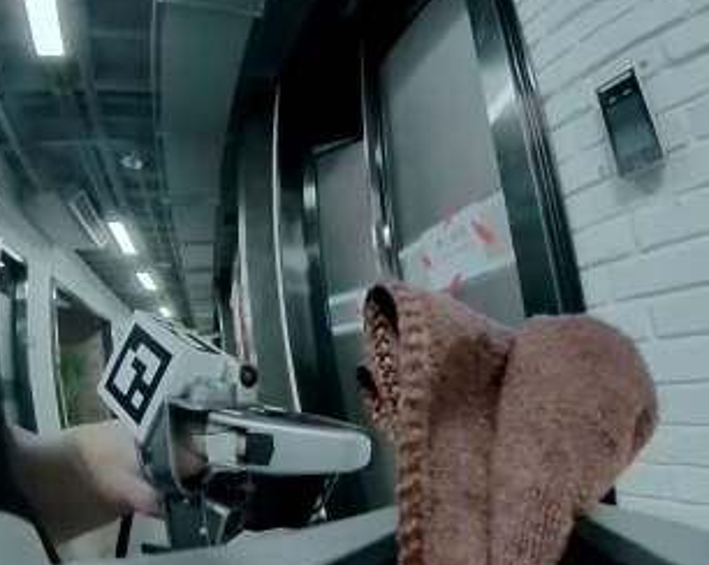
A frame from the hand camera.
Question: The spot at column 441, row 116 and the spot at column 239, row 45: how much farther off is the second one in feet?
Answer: by 3.7 feet

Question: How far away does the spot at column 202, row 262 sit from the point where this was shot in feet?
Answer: Depth: 19.7 feet.

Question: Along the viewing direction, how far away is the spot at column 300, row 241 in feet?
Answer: About 8.3 feet from the camera.

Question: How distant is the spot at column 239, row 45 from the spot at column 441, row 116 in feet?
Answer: Estimated: 6.1 feet.

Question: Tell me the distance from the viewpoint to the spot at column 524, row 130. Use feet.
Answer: 1.7 feet.

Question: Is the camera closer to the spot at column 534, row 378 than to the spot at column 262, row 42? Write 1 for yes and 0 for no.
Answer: 1

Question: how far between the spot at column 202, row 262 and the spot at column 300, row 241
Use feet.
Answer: approx 13.4 feet

